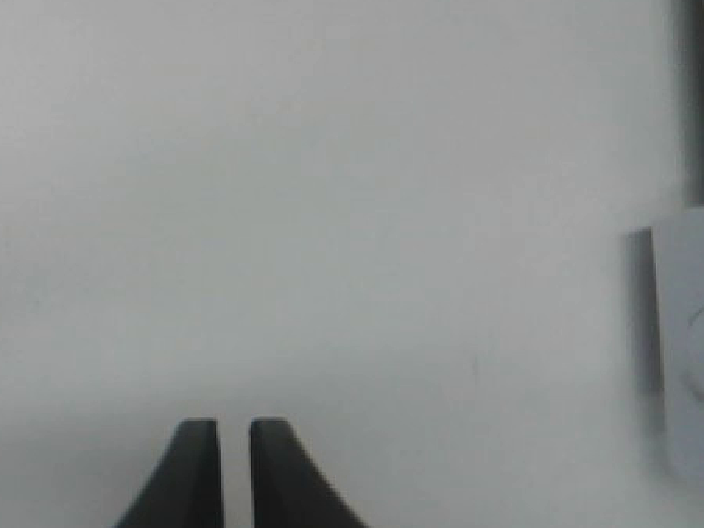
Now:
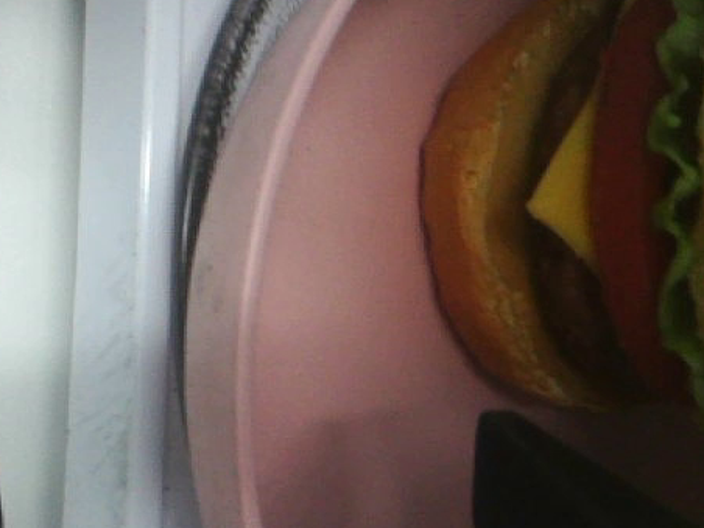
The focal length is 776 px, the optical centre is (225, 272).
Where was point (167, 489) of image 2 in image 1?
out of view
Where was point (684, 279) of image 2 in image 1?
out of view
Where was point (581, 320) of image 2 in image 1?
out of view
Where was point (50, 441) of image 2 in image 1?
out of view
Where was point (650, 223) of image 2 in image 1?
out of view
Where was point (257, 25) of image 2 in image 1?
out of view
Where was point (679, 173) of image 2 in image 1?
out of view
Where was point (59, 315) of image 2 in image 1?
out of view
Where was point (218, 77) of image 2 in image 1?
out of view
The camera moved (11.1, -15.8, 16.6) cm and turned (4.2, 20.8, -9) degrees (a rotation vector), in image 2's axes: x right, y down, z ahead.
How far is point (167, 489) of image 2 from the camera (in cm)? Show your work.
Same point in image 1: out of view, so can't triangulate
Depth by eye ≈ 15.8 cm
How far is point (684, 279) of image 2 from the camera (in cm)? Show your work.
Same point in image 1: out of view, so can't triangulate
Depth by eye ≈ 14.5 cm
